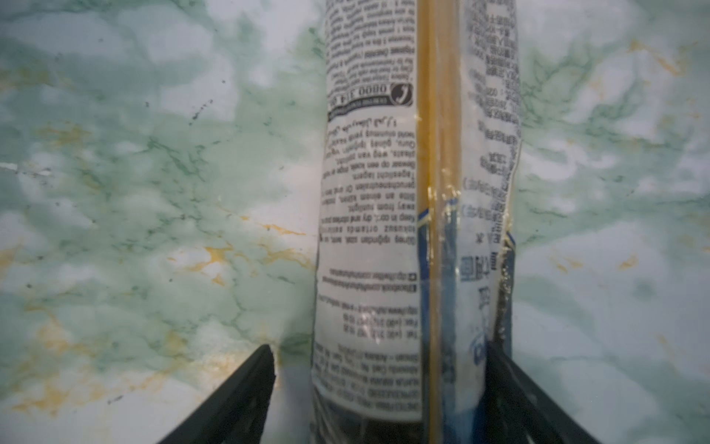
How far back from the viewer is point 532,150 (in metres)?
0.112

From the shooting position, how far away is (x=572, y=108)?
0.114m

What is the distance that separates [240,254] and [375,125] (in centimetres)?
7.8

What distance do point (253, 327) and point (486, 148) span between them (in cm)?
11.1

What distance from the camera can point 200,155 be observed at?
112 millimetres

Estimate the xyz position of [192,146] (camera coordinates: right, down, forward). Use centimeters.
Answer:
(-8.3, -3.0, 11.3)

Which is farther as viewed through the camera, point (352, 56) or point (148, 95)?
point (148, 95)

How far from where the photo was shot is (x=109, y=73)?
11.7 cm

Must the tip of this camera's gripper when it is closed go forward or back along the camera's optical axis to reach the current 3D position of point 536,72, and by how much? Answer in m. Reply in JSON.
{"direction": "forward", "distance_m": 0.022}

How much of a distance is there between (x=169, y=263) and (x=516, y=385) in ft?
0.443

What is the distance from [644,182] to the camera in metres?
0.110

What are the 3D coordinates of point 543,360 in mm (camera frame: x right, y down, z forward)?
(69, 56, 102)

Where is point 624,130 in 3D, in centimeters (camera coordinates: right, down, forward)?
(11.3, -3.7, 11.3)

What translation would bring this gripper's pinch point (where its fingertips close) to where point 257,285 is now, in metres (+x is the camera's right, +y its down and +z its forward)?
(-0.049, -0.023, 0.011)

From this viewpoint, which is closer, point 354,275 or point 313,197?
point 354,275

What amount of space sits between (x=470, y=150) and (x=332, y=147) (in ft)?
0.147

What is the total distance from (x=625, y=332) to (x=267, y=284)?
0.151 metres

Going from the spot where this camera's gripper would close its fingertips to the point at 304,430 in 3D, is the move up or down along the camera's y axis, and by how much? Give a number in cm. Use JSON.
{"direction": "down", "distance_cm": 3.0}

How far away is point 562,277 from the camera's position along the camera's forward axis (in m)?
0.106

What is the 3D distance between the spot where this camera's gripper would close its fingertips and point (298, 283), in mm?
41

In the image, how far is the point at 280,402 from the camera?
101 mm

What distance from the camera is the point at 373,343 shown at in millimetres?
69

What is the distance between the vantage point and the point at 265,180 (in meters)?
0.111

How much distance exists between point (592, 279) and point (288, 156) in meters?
0.141

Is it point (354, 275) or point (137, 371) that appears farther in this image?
point (137, 371)
